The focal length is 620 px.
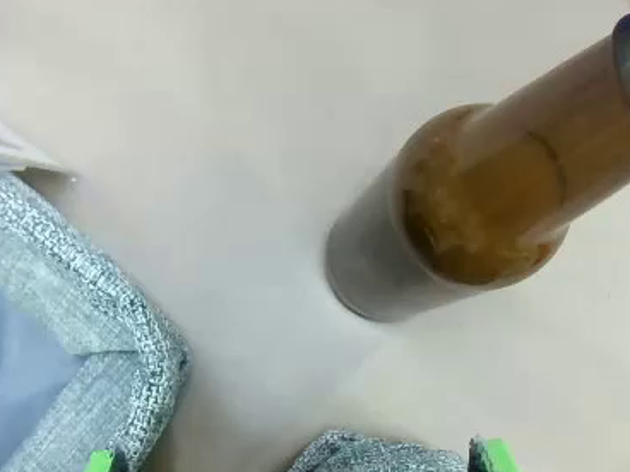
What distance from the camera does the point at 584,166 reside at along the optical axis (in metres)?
0.127

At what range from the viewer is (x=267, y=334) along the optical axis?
26.0 cm

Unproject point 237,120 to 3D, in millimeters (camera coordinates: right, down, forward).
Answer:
(-35, -53, 278)

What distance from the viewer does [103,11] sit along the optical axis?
278 mm

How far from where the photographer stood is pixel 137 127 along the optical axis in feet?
0.881

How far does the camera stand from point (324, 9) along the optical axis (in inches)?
11.86

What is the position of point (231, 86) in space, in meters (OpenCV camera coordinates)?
(-0.038, -0.070, 0.282)

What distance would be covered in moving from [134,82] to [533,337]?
0.223 meters

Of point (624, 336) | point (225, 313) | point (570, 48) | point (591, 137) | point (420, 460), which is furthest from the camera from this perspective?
point (570, 48)

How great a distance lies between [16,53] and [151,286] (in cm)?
13.2

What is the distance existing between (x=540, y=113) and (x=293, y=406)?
0.553 ft

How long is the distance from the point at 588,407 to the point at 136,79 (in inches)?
10.63

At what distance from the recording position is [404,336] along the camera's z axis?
10.68 inches

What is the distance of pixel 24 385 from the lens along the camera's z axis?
0.225 metres

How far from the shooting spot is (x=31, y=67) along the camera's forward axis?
26.5 centimetres

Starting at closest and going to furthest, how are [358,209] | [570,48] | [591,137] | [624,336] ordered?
[591,137]
[358,209]
[624,336]
[570,48]

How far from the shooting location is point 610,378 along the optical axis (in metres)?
0.289

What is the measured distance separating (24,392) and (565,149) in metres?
0.212

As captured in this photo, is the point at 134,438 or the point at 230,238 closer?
the point at 134,438

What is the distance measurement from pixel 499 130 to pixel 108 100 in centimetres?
18.8

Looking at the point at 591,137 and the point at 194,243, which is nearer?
the point at 591,137

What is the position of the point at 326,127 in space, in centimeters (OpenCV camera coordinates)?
(0.5, -5.1, 28.6)

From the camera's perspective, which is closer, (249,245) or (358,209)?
(358,209)
